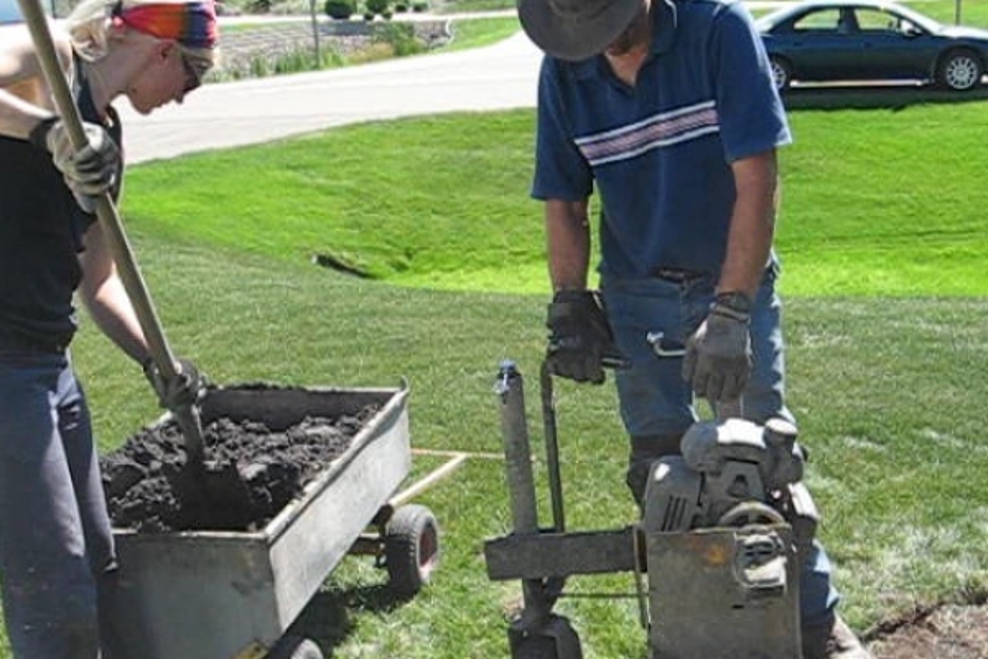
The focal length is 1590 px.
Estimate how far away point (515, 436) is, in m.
3.611
